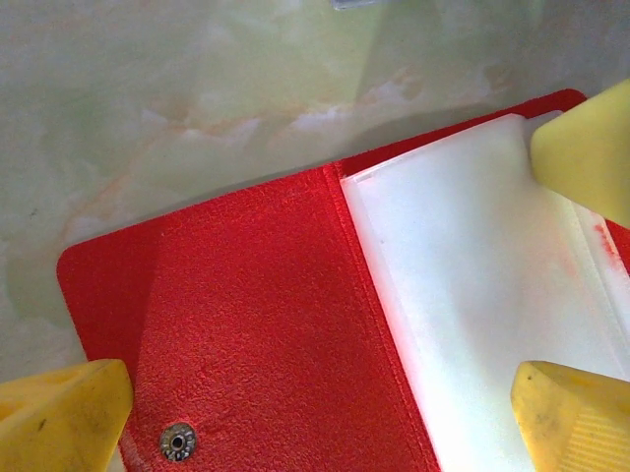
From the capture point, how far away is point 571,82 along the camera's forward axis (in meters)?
0.125

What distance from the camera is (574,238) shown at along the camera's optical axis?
0.117 metres

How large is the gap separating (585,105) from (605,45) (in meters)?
0.064

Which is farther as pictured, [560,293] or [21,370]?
[560,293]

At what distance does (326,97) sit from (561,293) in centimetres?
9.1

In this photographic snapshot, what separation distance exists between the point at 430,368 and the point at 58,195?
0.354ft

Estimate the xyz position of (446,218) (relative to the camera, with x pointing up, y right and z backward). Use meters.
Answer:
(0.005, 0.037, -0.109)

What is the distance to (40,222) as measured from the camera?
0.312 feet

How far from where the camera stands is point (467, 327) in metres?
0.109

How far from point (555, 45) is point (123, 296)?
0.151 metres

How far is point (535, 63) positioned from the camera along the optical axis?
0.405 ft

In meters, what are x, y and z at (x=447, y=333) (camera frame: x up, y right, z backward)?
(-0.027, 0.037, -0.108)

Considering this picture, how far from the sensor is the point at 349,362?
10.5 cm

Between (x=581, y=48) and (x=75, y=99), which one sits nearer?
(x=75, y=99)

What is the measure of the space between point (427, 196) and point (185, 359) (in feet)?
0.256

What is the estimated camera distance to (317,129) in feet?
0.359

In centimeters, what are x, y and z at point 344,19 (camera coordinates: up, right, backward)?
(6.4, 0.9, -11.3)

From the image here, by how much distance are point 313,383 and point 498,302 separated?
58 millimetres

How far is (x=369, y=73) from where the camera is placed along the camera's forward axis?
113 millimetres

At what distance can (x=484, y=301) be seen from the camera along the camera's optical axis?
110mm
